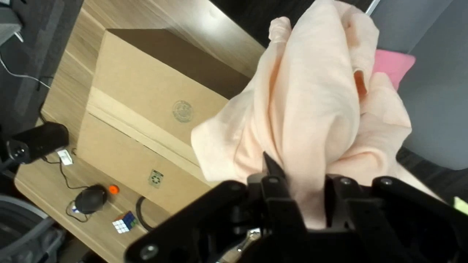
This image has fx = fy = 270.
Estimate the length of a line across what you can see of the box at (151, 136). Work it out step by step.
Physical size ≈ 44.7 cm
Opposite edges: (135, 190), (182, 39)
Size in pixels = sqrt((182 - 135)^2 + (190 - 39)^2) = 158 px
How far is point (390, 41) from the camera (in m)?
0.393
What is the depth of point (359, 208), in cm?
9.9
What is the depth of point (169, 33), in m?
0.808
